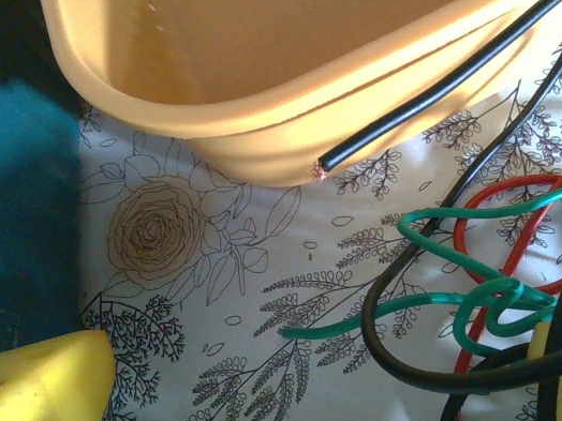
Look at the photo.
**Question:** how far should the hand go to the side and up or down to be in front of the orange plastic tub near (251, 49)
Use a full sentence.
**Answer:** Centering the claw on the orange plastic tub means moving it 26 mm left and 51 mm up.

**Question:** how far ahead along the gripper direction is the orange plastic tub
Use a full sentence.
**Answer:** Only counting the approach direction, the orange plastic tub is forward of the fingertip plane by 108 mm.

